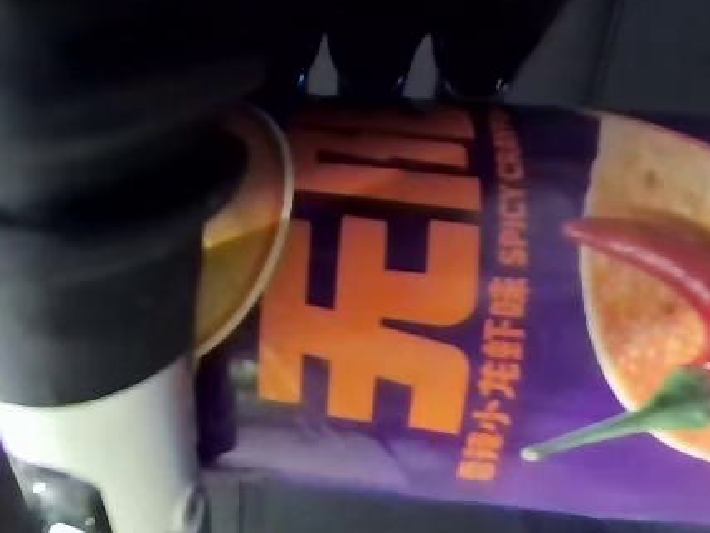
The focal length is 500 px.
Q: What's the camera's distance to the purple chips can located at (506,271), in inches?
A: 3.0
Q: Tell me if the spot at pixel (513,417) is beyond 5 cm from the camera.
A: yep
